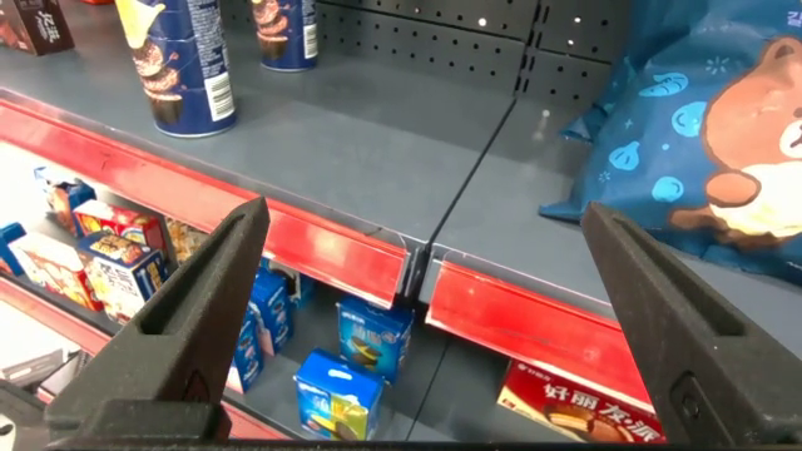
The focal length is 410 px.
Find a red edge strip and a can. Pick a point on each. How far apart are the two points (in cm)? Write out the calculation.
Red edge strip: at (343, 257), depth ≈ 27.0 cm
Can: at (173, 26), depth ≈ 27.6 cm
Offset in the image plane ≈ 19.7 cm
Depth offset = 27.6 - 27.0 = 0.6 cm
Straight-line distance = √(offset in the image plane² + depth offset²) = √(19.7² + 0.6²) = 19.7 cm
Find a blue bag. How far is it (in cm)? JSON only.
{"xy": [694, 163], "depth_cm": 23.9}
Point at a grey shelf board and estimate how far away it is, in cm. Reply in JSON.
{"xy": [357, 138], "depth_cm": 35.4}
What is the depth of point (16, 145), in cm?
35.6
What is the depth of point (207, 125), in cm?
32.7
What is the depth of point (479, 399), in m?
0.621
